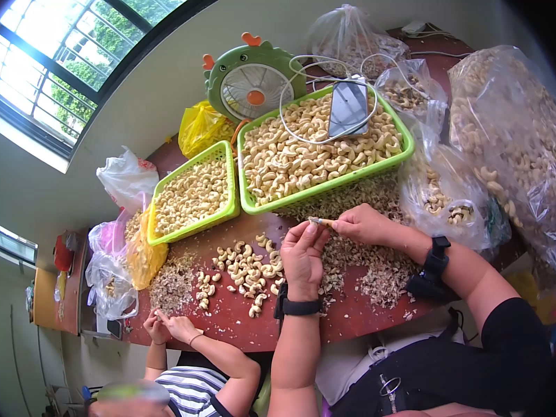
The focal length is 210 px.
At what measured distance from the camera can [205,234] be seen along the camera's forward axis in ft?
1.829

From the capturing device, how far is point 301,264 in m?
0.323

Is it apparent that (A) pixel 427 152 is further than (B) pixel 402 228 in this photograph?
No

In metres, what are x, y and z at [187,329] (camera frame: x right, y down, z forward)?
(-0.201, 0.273, 0.394)

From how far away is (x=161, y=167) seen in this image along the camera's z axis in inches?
37.46

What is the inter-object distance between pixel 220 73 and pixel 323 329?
591 millimetres

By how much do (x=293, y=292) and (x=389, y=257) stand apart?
0.178m

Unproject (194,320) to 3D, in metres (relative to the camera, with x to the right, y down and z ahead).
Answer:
(-0.209, 0.287, 0.462)

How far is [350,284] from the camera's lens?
0.354 metres

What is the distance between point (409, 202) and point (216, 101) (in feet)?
1.655

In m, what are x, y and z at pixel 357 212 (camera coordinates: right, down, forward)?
(0.125, 0.005, 0.319)

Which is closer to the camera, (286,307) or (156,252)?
(286,307)

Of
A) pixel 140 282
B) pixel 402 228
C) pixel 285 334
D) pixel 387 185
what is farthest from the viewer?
pixel 140 282

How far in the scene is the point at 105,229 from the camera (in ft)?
2.403

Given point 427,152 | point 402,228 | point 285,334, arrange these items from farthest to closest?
point 285,334 → point 402,228 → point 427,152

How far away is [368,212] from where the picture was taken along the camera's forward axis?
31.4 centimetres

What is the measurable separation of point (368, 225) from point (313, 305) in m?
0.150

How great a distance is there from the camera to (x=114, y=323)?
26.01 inches

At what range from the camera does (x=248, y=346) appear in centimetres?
38.0

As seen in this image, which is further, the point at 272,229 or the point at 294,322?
the point at 272,229

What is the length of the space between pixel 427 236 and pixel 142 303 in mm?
814

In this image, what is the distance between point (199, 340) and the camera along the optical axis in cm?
37.5

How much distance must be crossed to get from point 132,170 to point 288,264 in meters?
0.785
